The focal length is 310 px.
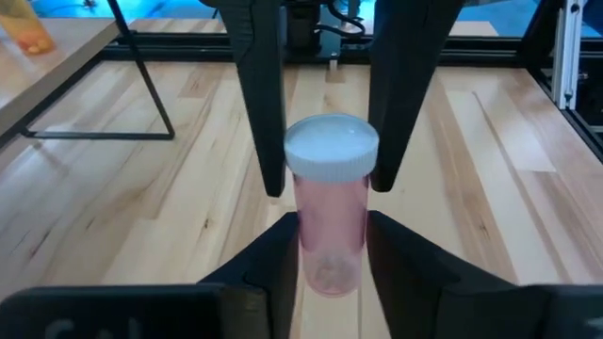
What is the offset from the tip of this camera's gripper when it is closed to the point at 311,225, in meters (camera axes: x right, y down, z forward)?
(-0.008, -0.002, -0.012)

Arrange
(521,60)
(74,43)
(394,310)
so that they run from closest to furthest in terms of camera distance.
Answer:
(394,310) < (74,43) < (521,60)

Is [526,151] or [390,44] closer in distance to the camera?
[390,44]

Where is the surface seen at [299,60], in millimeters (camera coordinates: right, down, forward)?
(-9, -183, 499)

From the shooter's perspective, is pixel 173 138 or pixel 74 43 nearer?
pixel 74 43

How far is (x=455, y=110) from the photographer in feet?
1.369

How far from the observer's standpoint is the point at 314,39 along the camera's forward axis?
0.498 meters

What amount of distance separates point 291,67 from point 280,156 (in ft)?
1.482

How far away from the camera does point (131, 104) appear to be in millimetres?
454

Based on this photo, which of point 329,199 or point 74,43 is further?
point 74,43

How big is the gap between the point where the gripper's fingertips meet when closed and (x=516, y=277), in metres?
0.237

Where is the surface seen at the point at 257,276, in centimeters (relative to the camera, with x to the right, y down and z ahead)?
(-1.0, 2.1, 6.2)

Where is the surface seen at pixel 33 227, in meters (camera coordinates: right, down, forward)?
(-0.277, 0.056, 0.308)

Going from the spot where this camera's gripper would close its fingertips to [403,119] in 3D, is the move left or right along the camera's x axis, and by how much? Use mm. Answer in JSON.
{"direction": "right", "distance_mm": 20}

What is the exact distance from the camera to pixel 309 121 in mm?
98

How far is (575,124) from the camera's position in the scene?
390 millimetres

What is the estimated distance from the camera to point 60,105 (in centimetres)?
45.8

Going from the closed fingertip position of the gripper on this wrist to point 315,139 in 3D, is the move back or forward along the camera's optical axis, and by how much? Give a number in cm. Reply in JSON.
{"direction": "back", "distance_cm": 1.9}

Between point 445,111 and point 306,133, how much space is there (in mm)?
383

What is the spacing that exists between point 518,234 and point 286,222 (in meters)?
0.284

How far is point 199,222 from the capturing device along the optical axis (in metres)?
0.307

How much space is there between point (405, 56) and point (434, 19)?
0.012m

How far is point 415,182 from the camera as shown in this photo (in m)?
0.334

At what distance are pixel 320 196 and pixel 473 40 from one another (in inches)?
21.78

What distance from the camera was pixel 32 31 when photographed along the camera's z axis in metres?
0.231

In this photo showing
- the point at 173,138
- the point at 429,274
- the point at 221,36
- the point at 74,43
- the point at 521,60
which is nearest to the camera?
the point at 429,274

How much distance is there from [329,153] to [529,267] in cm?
27.4
